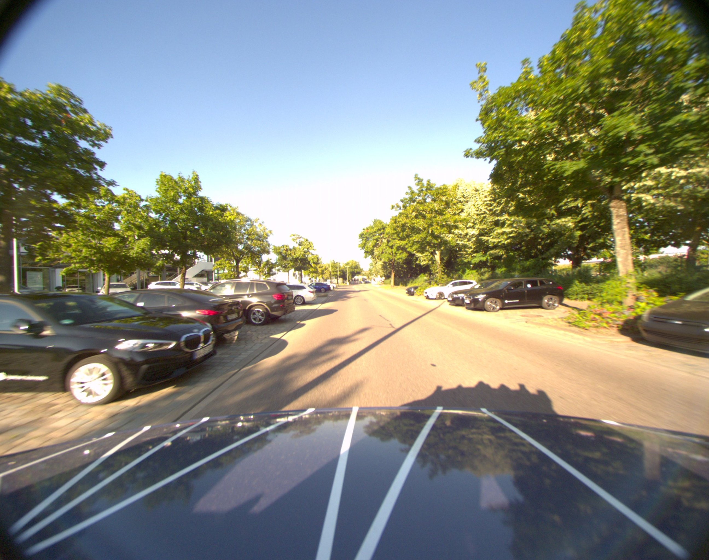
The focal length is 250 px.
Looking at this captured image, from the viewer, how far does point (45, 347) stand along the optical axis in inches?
126

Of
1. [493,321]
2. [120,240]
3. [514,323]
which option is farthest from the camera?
[120,240]

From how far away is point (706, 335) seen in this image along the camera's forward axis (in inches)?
176

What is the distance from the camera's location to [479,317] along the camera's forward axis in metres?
11.0

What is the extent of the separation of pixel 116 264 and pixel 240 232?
9.18 m

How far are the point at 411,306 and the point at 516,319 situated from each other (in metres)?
6.76

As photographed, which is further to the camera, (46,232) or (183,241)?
(183,241)

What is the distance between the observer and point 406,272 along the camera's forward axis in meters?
55.6

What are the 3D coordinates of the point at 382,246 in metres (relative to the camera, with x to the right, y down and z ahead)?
(4.54, -6.31, 43.05)

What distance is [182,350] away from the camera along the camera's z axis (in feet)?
12.1

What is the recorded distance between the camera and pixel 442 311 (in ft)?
44.7

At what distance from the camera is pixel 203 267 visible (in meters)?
37.4

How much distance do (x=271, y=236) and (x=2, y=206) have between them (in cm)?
1812

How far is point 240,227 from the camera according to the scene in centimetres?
2201

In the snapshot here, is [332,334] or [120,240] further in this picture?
[120,240]

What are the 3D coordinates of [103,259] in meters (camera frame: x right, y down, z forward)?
(-14.24, -1.34, 14.04)

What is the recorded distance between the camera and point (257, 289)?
8980 millimetres

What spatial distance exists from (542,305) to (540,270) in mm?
8923

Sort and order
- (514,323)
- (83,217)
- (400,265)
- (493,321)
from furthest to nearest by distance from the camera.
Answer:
(400,265) > (83,217) > (493,321) > (514,323)

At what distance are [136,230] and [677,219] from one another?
86.2 ft

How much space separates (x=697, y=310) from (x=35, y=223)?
1633 centimetres

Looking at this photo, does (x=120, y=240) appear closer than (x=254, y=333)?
No

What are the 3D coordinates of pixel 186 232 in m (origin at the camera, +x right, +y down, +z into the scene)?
(-9.43, -2.78, 13.84)
